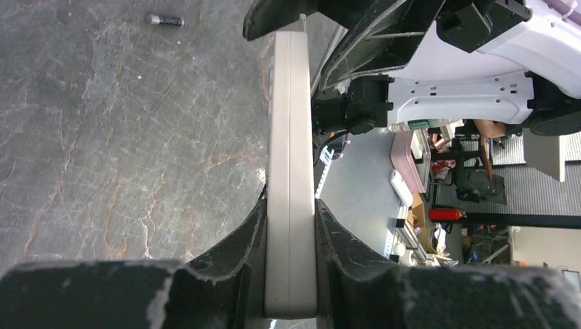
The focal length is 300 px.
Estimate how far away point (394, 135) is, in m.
0.909
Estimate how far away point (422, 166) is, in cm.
100.6
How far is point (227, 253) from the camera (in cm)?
8.0
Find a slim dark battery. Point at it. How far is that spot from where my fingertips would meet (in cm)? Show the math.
Where the fingertips would meet: pixel (291, 202), depth ≈ 14.9 cm
Slim dark battery: pixel (156, 20), depth ≈ 33.0 cm
Ahead = object depth − fingertip depth = 33.0 − 14.9 = 18.1 cm
Right of the fingertips ≈ -15.4 cm
Down from the fingertips ≈ -18.2 cm
Total distance = √(ahead² + right² + down²) = √(18.1² + (-15.4)² + (-18.2)²) = 29.9 cm
